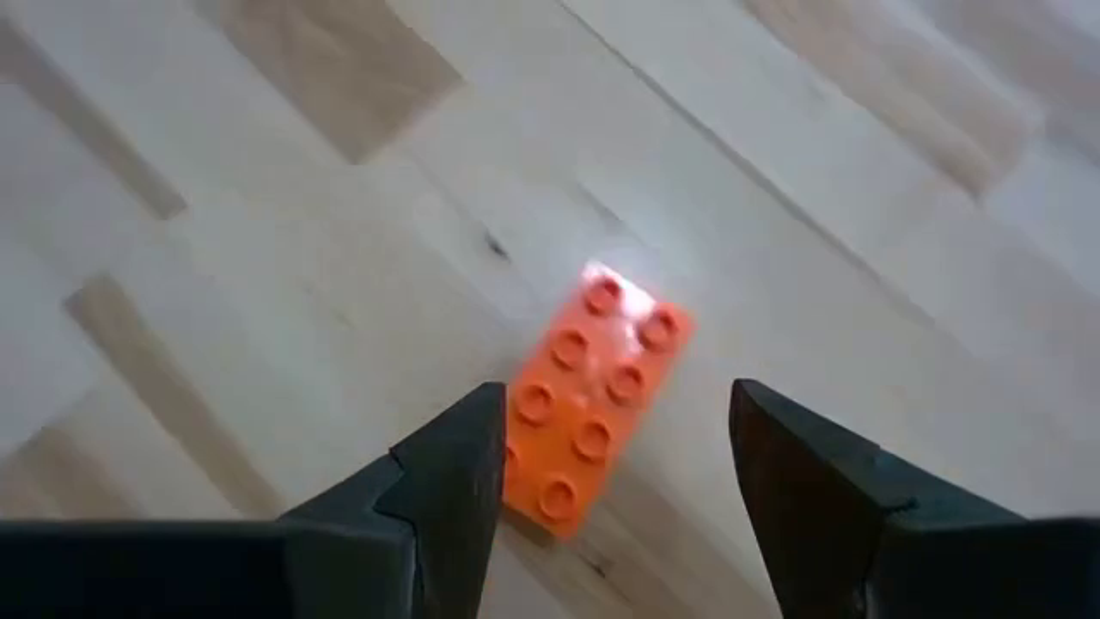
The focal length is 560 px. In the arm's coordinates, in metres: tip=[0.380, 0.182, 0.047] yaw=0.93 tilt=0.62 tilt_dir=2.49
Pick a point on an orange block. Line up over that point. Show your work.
Orange block: pixel (590, 399)
Going straight down, the gripper lands at: (601, 417)
Error right in the picture ≈ -0.003 m
Error up in the picture ≈ 0.004 m
Picture right, in the arm's axes = (cos(yaw), sin(yaw)) = (cos(0.93), sin(0.93)) = (0.598, 0.802)
Picture up, in the arm's axes = (-sin(yaw), cos(yaw)) = (-0.802, 0.598)
Move = error right × picture right + error up × picture up = -0.003 × (0.598, 0.802) + 0.004 × (-0.802, 0.598) = (-0.005, 0.000) m
Goal = tip + move = (0.380, 0.182) + (-0.005, 0.000) = (0.375, 0.182) m
Distance to move = √((-0.005)² + 0.000²) = 0.005 m
Lined up to begin with (within 0.02 m)? 0.005 < 0.02, so yes
